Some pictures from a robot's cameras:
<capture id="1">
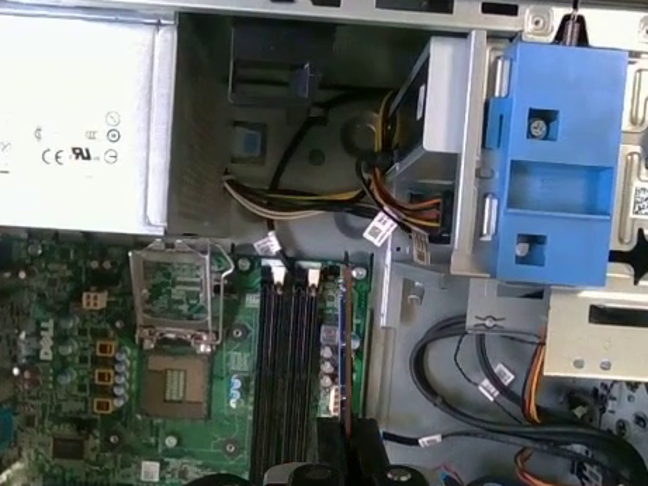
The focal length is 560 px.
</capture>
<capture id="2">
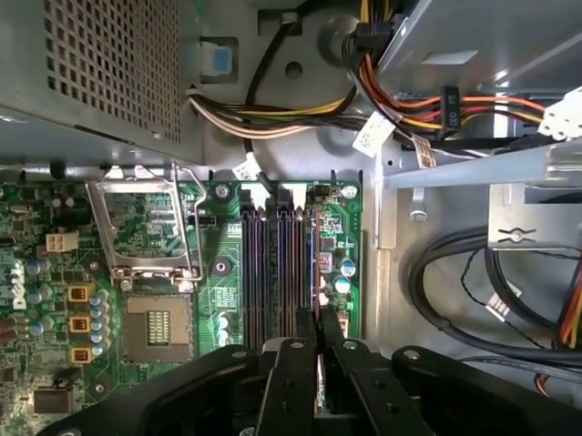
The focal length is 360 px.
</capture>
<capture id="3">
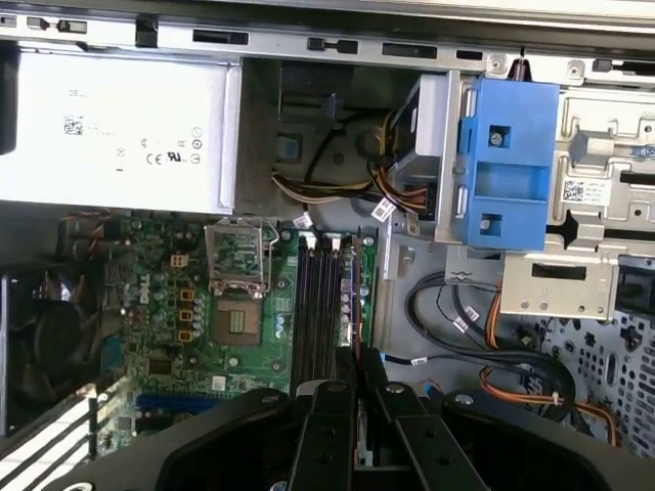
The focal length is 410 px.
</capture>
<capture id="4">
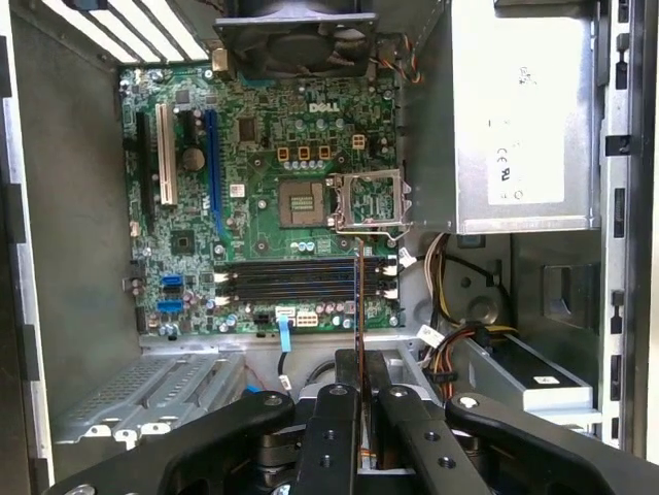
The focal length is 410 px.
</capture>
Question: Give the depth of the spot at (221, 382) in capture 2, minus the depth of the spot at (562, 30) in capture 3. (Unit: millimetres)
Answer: -91

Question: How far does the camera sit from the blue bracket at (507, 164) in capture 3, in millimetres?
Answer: 198

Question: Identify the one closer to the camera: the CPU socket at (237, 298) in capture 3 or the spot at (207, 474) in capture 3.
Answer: spot at (207, 474) in capture 3

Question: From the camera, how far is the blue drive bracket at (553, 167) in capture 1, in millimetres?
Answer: 201

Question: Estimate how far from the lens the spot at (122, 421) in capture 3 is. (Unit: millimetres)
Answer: 368

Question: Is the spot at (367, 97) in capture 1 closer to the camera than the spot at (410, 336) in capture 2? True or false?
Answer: False.

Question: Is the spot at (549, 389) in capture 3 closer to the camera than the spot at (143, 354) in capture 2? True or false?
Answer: False.

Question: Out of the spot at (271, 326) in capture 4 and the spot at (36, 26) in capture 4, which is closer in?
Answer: spot at (36, 26) in capture 4

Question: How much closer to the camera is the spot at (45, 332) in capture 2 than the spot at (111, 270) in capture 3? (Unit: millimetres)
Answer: 145

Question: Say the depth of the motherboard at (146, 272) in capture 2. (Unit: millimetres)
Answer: 202

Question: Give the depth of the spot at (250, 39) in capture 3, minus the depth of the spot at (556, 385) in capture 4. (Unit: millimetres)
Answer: -44

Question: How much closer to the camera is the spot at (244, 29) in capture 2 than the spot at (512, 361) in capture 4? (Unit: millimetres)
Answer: 75

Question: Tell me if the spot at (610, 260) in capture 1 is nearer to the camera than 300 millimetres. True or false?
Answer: True.

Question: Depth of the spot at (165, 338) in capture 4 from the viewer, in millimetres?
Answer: 388

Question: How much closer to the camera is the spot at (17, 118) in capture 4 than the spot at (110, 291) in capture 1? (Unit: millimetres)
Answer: 131

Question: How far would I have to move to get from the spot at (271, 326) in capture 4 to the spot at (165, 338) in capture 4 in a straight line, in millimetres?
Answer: 105

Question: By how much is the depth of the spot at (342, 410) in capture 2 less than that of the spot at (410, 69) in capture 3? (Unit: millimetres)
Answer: 98

